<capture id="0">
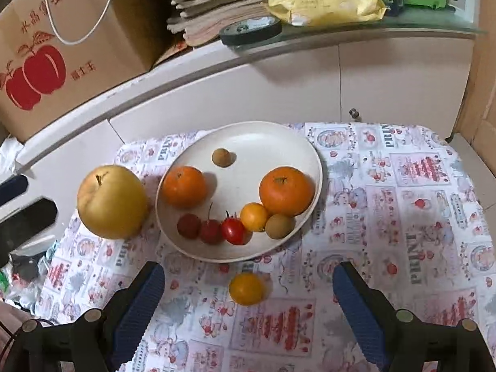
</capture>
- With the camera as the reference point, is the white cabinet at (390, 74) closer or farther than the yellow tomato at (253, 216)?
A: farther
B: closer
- A
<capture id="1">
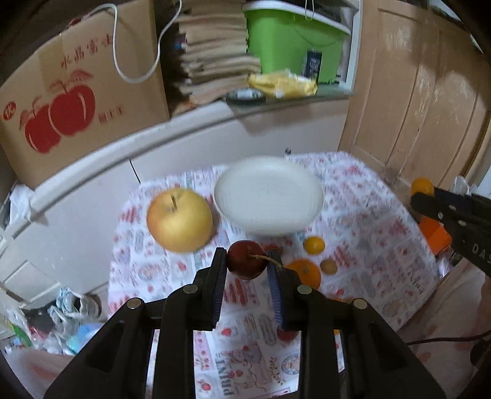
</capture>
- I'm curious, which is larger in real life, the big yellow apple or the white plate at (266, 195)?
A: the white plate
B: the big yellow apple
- A
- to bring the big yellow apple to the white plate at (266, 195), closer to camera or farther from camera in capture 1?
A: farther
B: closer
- A
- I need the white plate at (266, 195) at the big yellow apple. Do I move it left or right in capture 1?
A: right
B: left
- B
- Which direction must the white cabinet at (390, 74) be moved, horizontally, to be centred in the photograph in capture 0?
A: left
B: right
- A
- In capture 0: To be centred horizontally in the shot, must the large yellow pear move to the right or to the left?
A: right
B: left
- A
